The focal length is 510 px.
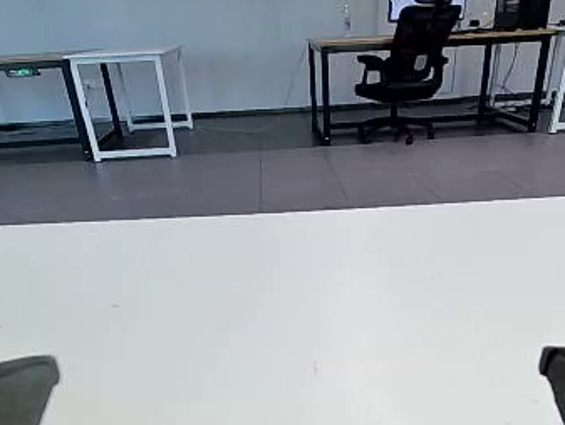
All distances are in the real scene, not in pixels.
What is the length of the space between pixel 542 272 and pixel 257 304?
17.1cm

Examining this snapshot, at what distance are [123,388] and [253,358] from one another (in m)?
0.060

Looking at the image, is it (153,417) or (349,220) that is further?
(349,220)

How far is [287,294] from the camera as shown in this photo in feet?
0.953

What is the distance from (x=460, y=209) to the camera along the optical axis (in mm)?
396

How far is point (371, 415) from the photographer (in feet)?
0.631

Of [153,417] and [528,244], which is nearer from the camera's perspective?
[153,417]

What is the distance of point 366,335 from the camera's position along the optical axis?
24.6 cm

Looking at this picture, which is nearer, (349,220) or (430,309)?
(430,309)

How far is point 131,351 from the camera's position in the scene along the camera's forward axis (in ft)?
0.830

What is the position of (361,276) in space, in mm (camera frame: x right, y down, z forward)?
(48, 38, 303)

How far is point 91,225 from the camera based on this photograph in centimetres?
42.3

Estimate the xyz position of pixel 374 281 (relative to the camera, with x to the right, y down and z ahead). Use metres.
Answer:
(0.055, 0.041, 0.297)

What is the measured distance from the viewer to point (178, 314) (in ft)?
0.924

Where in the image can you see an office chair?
(411, 52)

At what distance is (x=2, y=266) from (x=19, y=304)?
0.065 meters

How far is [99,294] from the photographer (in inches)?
12.23

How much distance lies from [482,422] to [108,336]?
7.44 inches
